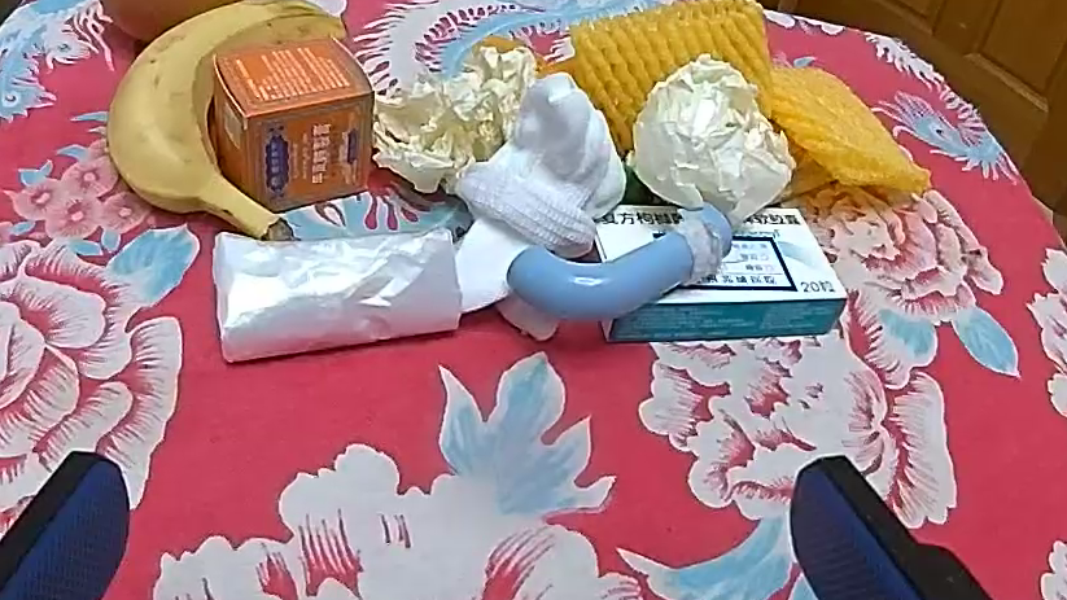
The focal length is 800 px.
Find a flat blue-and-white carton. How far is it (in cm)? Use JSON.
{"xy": [725, 283], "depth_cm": 25.6}
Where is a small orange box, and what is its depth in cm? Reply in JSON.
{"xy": [294, 121], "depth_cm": 26.1}
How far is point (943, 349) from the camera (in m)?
0.272
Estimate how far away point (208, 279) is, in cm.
25.5
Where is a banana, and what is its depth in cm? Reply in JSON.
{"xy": [161, 127], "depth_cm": 26.6}
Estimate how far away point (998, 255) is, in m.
0.324
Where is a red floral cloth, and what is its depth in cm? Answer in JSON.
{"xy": [342, 542], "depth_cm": 19.3}
